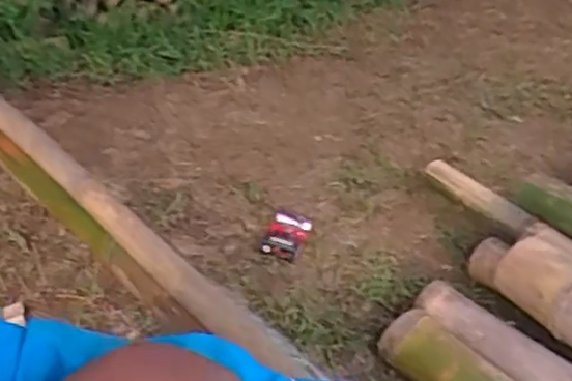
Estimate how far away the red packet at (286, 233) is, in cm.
112.1
